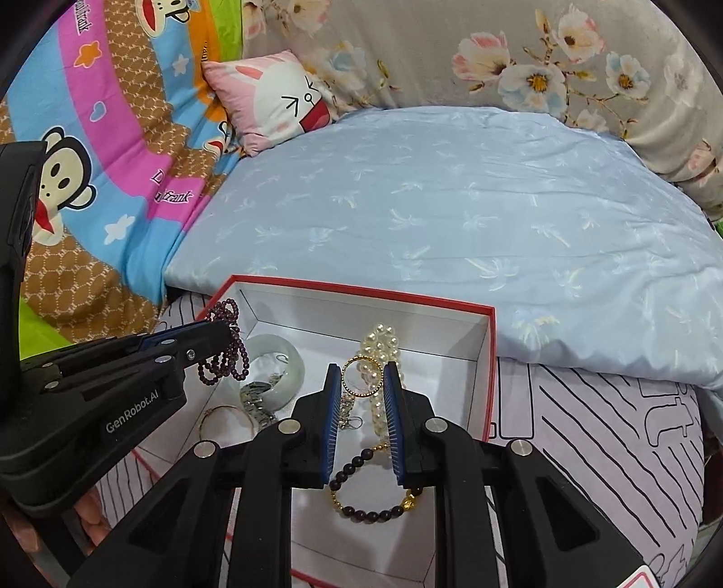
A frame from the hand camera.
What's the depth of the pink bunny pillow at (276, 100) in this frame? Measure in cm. That's 60.0 centimeters.
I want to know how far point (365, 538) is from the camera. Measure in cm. The camera is 13.4 centimeters from point (365, 538).
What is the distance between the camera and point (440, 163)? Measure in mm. Somewhere near 424 millimeters.
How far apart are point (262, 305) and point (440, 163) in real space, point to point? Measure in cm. Approximately 37.2 centimeters.
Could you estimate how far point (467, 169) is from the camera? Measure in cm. 39.7 centimeters, roughly.
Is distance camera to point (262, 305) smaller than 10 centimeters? No.
